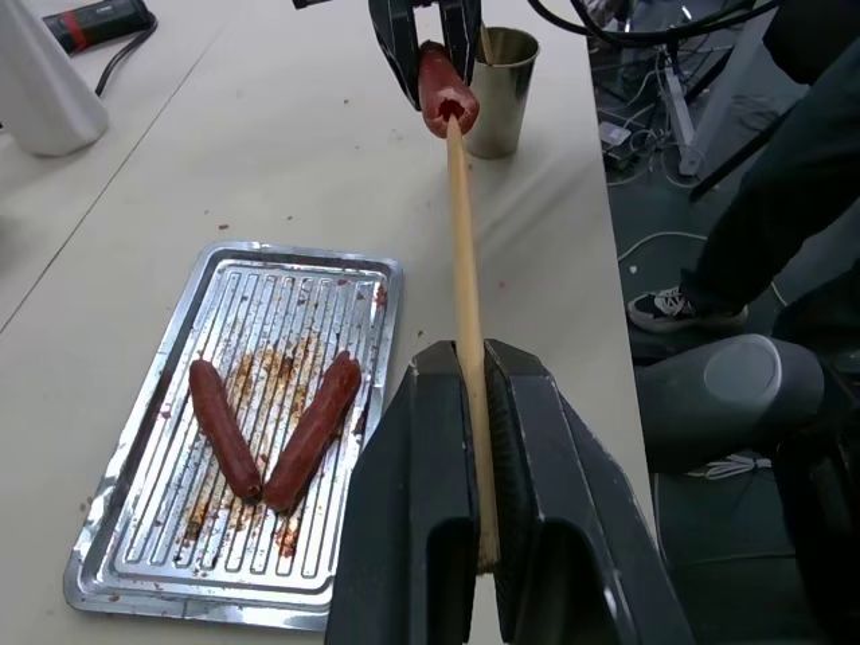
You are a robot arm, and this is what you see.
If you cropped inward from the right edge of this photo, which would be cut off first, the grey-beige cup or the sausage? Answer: The grey-beige cup.
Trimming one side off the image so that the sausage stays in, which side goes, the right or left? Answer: Right.
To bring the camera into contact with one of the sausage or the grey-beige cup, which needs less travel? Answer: The sausage.
